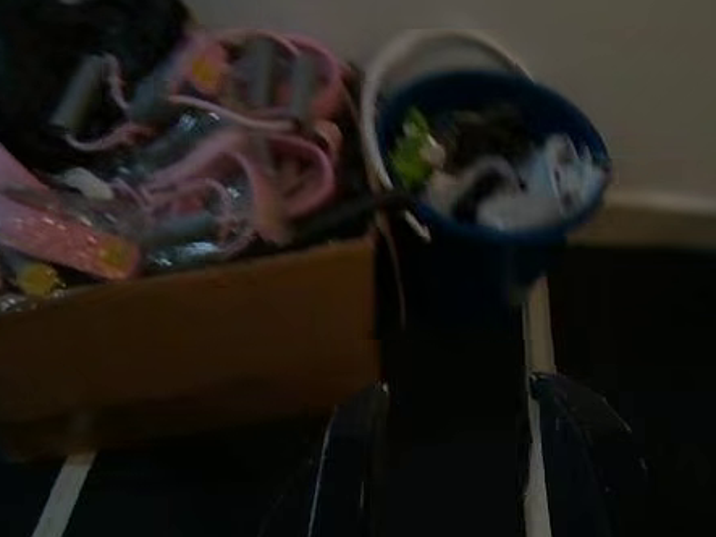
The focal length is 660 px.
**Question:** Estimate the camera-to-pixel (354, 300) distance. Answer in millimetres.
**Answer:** 747 mm

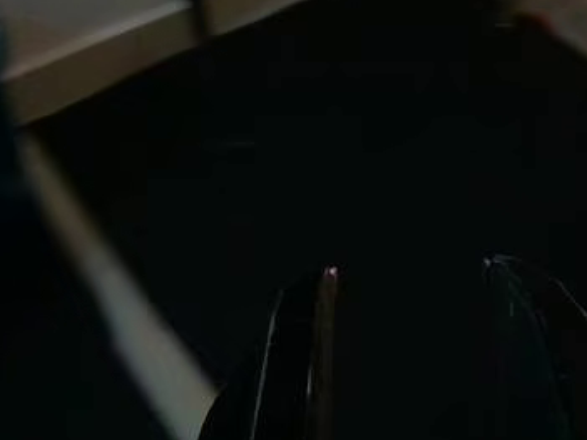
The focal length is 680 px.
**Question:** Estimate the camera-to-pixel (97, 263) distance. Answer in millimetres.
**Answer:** 986 mm

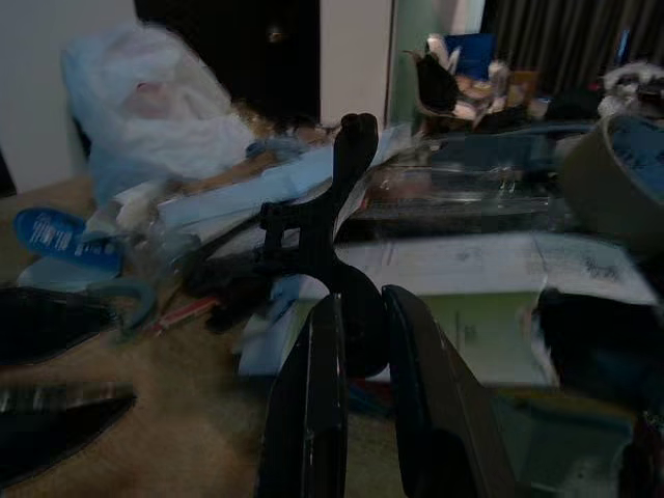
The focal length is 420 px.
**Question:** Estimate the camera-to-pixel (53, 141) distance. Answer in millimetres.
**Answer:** 804 mm

